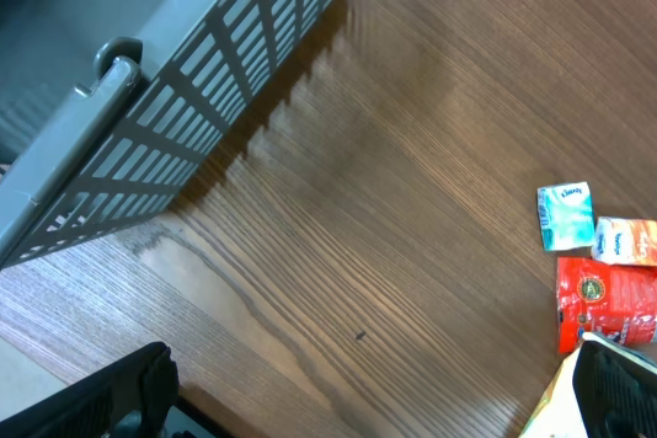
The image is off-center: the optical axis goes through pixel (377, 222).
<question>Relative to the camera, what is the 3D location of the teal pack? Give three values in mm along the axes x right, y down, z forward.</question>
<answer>(208, -16, 438)</answer>
